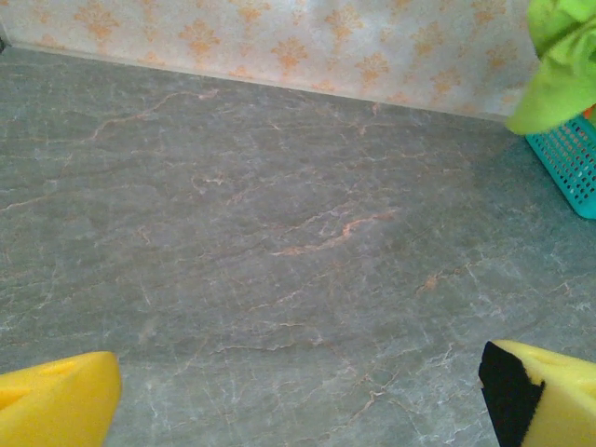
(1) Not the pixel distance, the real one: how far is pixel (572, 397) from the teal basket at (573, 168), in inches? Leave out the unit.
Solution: 24.8
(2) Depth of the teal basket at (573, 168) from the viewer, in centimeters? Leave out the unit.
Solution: 55.3
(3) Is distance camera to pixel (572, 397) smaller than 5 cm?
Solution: Nope
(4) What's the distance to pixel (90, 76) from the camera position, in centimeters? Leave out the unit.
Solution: 50.1
